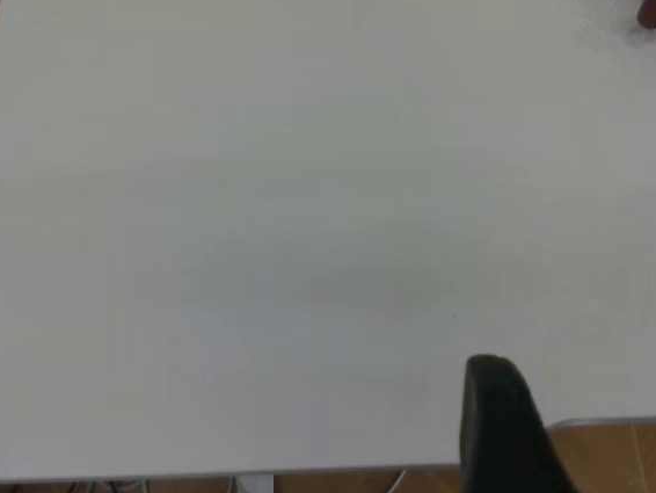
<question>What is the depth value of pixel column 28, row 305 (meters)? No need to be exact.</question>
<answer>0.54 m</answer>
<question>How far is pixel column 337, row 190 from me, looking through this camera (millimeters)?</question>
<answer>555 mm</answer>
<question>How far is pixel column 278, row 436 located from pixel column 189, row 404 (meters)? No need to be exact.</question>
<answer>0.07 m</answer>
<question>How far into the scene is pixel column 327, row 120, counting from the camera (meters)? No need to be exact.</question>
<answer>0.58 m</answer>
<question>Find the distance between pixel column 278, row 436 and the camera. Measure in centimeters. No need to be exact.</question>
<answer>48 cm</answer>
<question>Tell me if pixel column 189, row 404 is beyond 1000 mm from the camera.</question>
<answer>no</answer>
